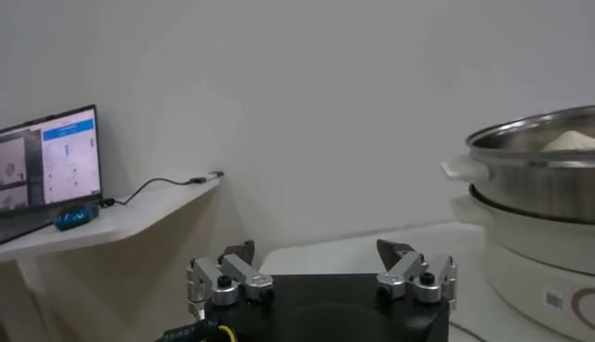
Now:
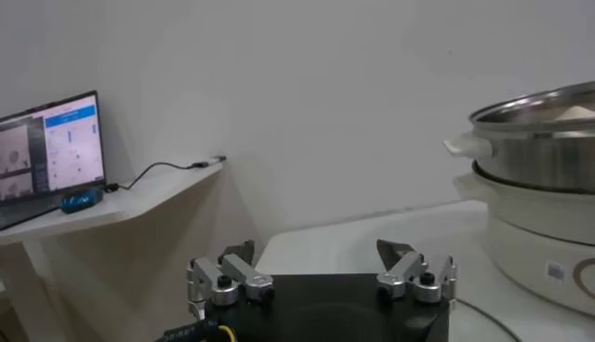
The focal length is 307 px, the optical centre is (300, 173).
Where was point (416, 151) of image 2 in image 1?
[413, 170]
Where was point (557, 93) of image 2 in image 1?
[552, 116]
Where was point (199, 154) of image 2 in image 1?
[197, 170]
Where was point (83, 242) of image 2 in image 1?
[77, 255]
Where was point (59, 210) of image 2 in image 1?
[54, 226]
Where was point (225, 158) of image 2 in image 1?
[222, 174]
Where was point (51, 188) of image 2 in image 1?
[46, 201]
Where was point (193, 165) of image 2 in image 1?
[191, 181]
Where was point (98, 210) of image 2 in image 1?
[93, 227]
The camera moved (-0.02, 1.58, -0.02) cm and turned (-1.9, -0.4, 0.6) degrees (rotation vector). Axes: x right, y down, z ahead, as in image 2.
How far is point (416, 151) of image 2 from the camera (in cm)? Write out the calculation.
In image 1: (413, 170)
Lens distortion: small
With the camera's turn undone = (413, 170) rotated by (1.9, 0.4, -0.6) degrees = (415, 159)
Parallax in y = 159 - 151 = 8 px, too small to triangulate
Estimated depth: about 68.6 cm
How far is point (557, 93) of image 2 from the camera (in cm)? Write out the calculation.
In image 1: (552, 116)
Lens distortion: small
With the camera's turn undone = (552, 116) rotated by (1.9, 0.4, -0.6) degrees = (557, 102)
Parallax in y = 102 - 93 = 9 px, too small to triangulate
Estimated depth: about 46.2 cm
